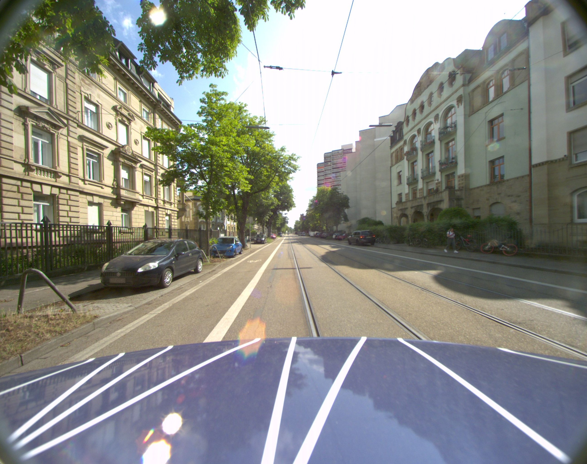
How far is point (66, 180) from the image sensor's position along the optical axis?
13.5 metres

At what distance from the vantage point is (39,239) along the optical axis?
7196 mm

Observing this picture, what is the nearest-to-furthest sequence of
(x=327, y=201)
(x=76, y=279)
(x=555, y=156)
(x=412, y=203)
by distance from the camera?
(x=76, y=279)
(x=555, y=156)
(x=412, y=203)
(x=327, y=201)

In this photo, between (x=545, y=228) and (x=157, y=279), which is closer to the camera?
(x=157, y=279)

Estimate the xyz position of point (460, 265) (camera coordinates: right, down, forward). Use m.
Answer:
(7.73, 1.44, 9.64)

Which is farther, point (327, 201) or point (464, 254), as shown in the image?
point (327, 201)

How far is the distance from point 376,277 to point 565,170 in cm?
1625

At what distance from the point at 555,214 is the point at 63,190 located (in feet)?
105

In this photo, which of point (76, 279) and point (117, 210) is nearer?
point (76, 279)

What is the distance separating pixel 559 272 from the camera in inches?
284

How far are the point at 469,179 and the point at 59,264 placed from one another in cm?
2901

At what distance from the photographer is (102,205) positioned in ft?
53.1

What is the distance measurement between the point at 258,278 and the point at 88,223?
15.8m

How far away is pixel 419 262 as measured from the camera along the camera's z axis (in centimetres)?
1059

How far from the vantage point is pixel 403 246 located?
20.1 metres

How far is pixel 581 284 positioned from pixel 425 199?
19019 mm

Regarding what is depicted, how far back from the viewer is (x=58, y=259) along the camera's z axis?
26.0 ft

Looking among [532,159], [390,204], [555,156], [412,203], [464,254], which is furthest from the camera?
[390,204]

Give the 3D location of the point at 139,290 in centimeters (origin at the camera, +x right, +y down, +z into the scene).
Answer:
(-420, 152, 558)

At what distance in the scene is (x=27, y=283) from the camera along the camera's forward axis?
3558 millimetres

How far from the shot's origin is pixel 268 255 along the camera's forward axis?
1554cm

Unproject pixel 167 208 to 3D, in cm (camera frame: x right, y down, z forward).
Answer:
(-1498, -306, 2424)

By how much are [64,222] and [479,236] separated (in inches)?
1092
